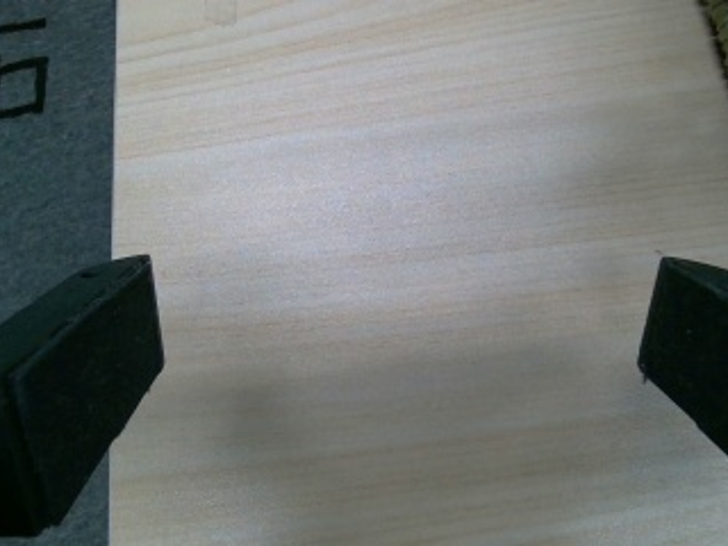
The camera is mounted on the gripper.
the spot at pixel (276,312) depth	11.6 cm.
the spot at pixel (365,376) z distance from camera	11.1 cm.
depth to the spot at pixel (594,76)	12.7 cm.
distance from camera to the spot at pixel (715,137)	12.1 cm.
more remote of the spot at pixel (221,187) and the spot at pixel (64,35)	The spot at pixel (64,35).
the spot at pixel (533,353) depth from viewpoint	11.0 cm.
